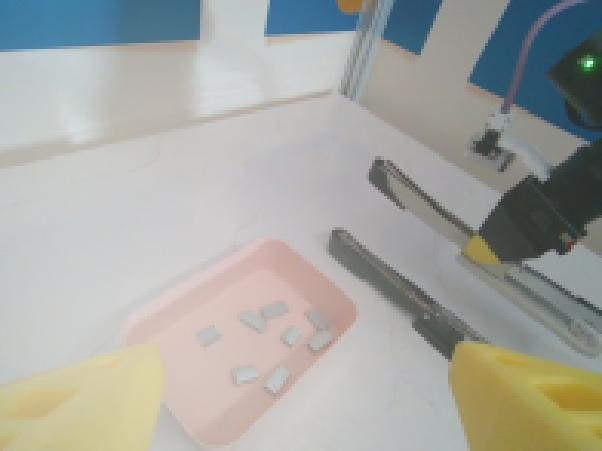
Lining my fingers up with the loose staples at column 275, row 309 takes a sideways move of 1.2 inches to the left.
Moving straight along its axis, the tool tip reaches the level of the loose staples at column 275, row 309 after 9.1 inches.
